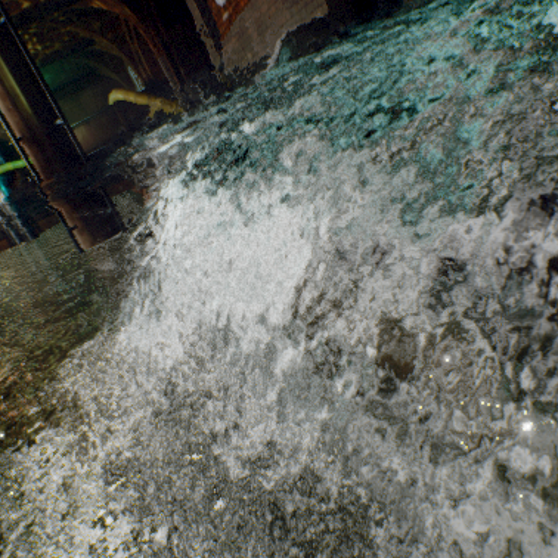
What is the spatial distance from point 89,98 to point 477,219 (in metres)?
27.6

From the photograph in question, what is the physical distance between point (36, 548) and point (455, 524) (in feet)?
31.6

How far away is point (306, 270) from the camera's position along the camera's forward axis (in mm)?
2577

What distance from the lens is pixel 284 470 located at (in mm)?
6951

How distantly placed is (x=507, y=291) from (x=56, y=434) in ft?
45.5

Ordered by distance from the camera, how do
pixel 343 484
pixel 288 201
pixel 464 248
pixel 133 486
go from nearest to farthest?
pixel 464 248
pixel 288 201
pixel 343 484
pixel 133 486

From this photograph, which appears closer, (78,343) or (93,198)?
(93,198)

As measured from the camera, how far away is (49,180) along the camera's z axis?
990 centimetres

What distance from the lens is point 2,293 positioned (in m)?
23.6

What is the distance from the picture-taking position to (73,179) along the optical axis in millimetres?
9938

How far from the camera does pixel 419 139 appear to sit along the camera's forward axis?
101 inches

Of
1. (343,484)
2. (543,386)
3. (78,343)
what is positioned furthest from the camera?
(78,343)

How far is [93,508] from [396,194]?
30.2 feet

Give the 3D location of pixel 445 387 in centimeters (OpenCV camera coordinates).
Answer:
(68, 45, 204)

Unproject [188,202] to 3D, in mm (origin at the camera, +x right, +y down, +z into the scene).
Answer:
(-916, -761, 4615)

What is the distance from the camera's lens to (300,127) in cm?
294

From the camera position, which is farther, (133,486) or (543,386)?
(133,486)

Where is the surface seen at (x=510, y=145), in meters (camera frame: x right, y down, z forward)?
(0.91, -0.53, 1.94)

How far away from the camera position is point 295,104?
130 inches

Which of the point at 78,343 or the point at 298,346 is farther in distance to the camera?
the point at 78,343

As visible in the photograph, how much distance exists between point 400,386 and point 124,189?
80.1 feet

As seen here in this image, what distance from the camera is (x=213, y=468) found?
8.19m

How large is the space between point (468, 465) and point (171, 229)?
278 inches
